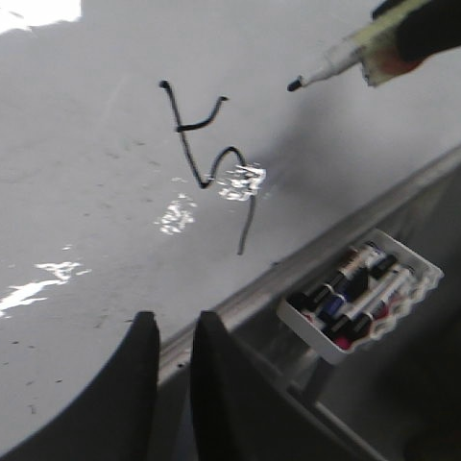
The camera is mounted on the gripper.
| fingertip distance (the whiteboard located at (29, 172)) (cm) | 15.2 |
